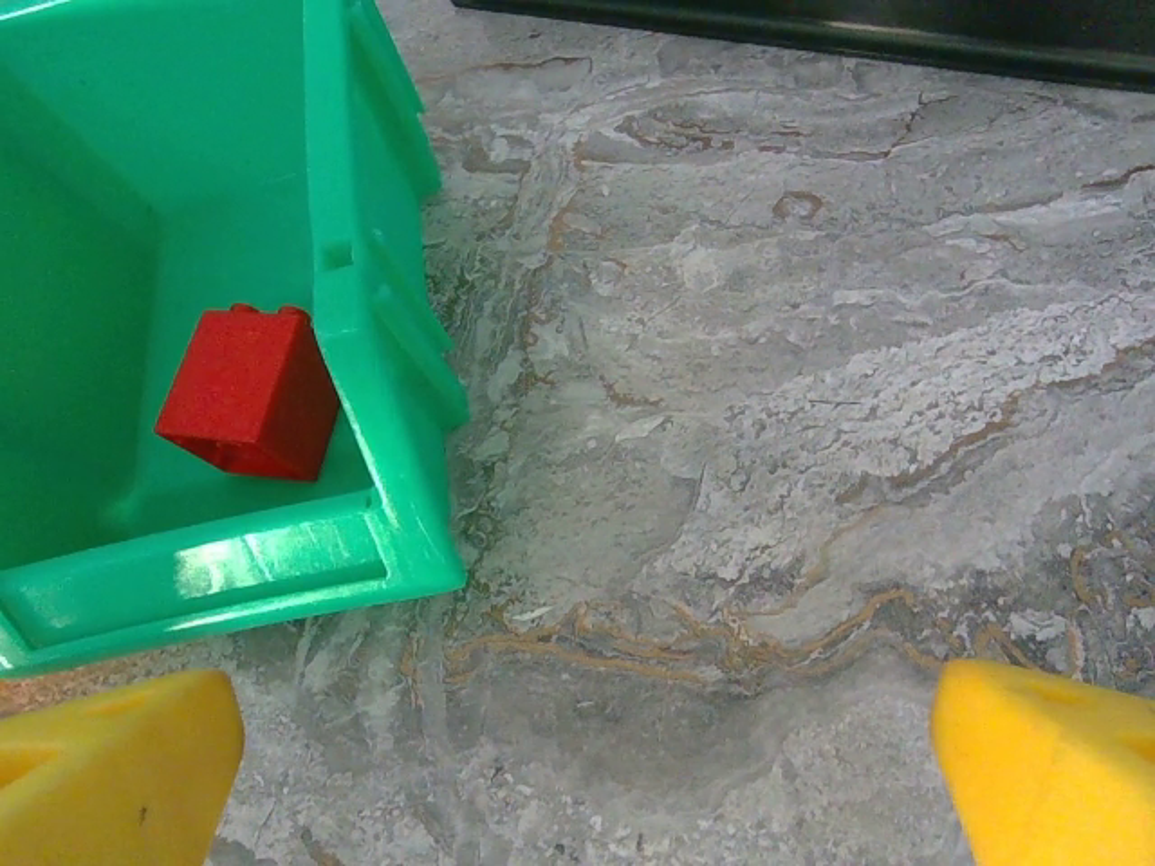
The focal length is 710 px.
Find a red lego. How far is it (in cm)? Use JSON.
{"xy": [249, 405], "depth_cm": 18.3}
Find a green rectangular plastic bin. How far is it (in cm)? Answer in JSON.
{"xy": [206, 154], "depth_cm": 24.1}
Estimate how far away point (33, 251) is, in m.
0.199
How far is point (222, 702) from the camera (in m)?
0.090
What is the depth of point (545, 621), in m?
0.182
